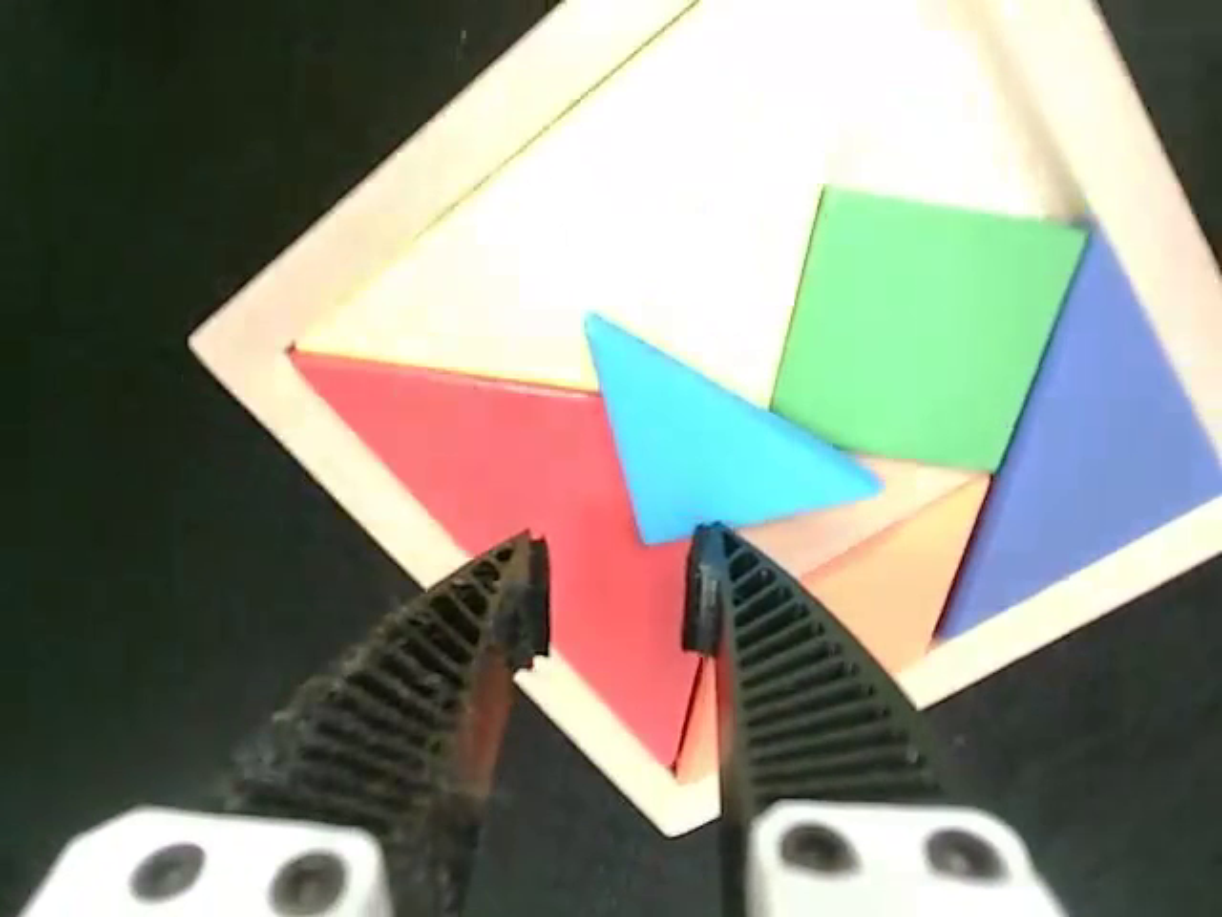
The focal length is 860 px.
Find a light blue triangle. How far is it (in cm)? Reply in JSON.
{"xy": [705, 447], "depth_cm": 12.9}
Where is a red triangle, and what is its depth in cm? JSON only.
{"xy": [508, 476], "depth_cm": 13.3}
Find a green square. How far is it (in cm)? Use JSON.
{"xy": [927, 323], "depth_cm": 12.4}
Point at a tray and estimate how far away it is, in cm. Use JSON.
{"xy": [411, 203], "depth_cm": 11.9}
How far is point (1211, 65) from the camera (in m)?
0.12
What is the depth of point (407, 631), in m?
0.11
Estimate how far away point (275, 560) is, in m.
0.15
